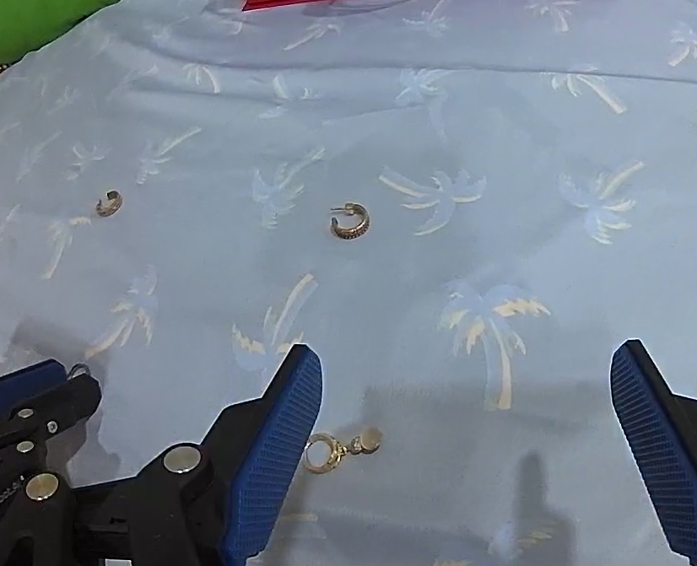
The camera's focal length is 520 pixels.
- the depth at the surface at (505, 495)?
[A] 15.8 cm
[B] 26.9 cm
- [A]
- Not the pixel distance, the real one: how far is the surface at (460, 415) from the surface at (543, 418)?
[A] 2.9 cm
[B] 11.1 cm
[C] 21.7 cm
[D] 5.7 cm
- [A]
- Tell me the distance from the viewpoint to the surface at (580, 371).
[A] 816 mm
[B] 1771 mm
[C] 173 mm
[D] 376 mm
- [C]
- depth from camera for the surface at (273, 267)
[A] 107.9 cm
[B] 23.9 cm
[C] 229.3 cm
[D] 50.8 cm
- [B]
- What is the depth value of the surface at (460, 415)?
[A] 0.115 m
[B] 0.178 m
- [B]
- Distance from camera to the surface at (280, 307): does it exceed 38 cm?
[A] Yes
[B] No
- [B]
